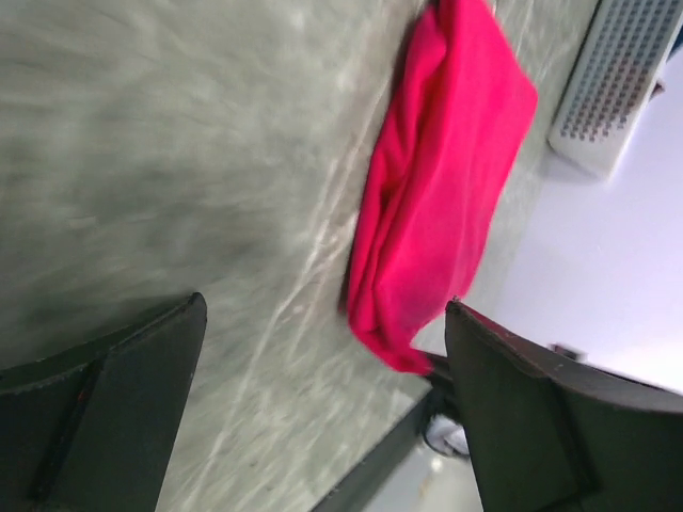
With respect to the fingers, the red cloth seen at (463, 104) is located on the right.
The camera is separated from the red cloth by 23 centimetres.
